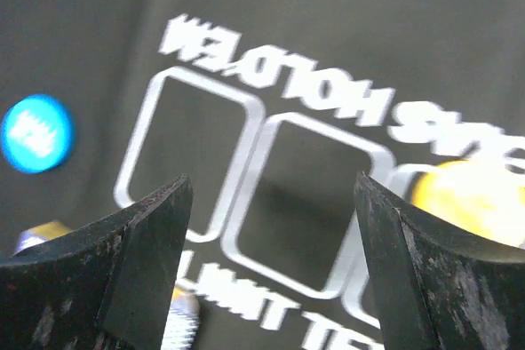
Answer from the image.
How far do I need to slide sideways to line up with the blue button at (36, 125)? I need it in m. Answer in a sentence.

The lateral shift required before the jaws line up with the blue button at (36, 125) is 0.161 m left.

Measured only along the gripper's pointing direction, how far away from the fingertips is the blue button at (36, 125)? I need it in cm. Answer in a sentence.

For the fingertips to be even with the blue button at (36, 125), the arm must advance 7.6 cm.

